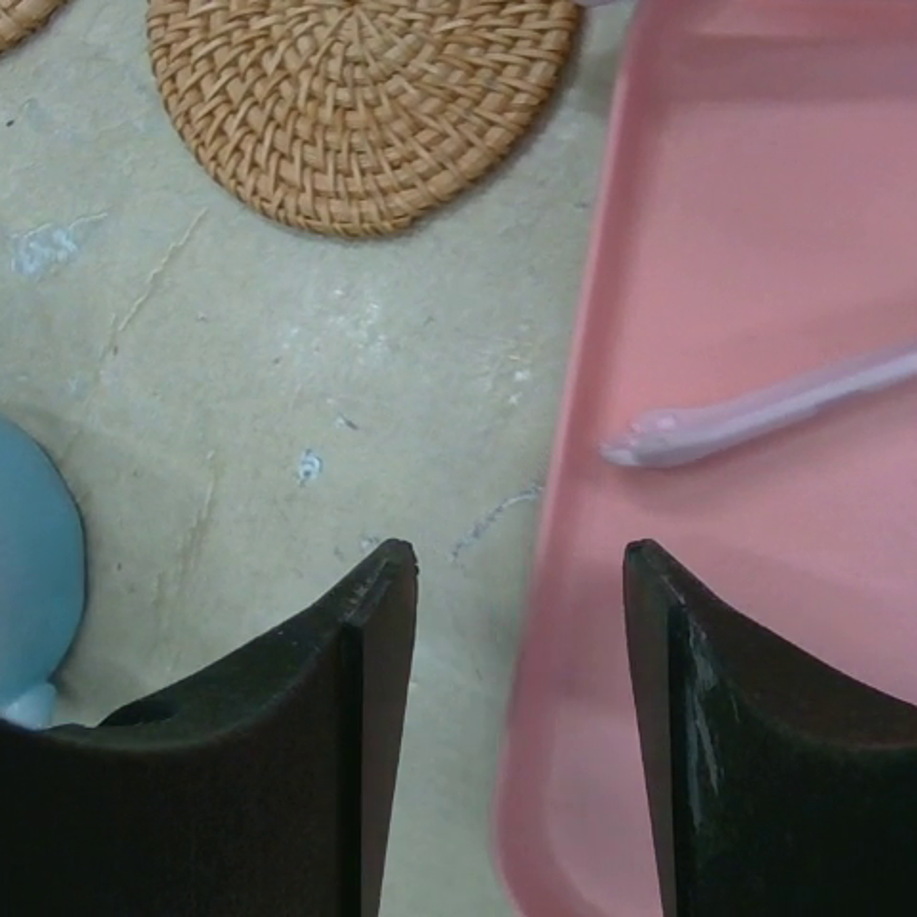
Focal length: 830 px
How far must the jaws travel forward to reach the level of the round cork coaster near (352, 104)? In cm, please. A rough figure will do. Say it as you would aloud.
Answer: ten centimetres
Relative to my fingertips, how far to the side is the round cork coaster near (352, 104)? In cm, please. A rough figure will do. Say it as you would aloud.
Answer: four centimetres left
